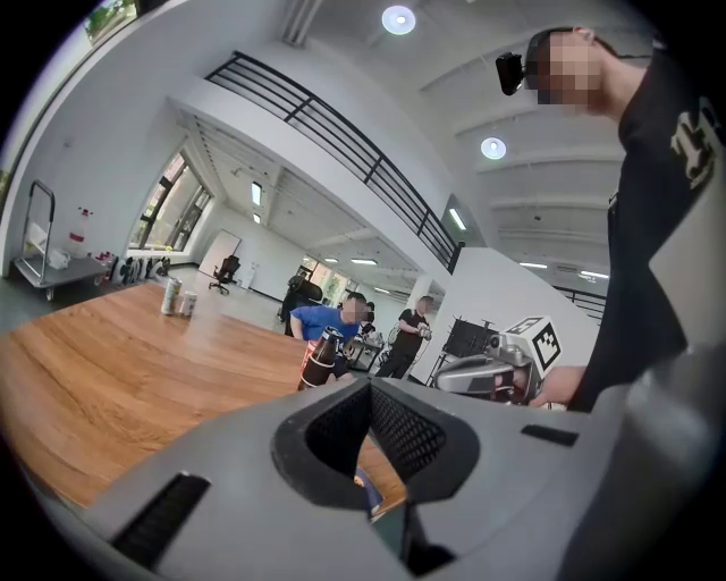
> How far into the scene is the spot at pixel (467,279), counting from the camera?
approximately 3.686 m
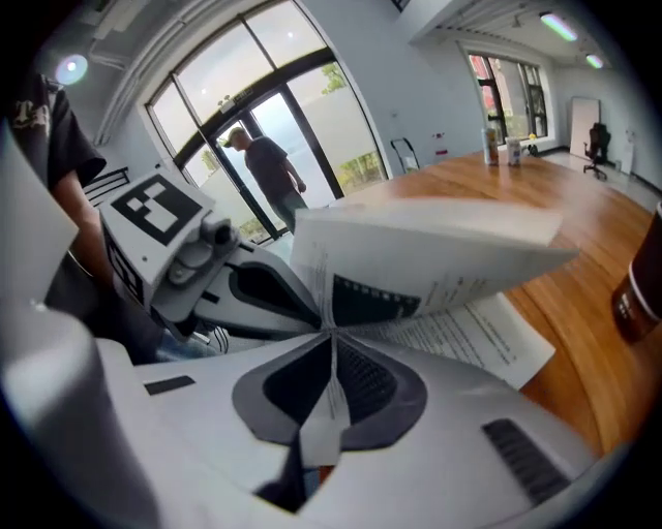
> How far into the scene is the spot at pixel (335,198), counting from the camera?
approximately 2.912 m
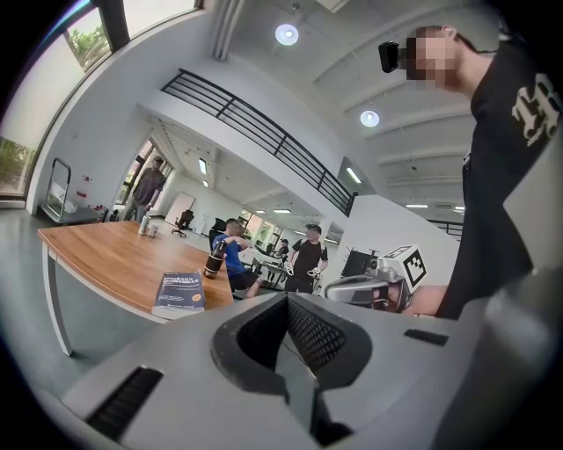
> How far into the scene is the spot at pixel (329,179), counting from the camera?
approximately 3.808 m
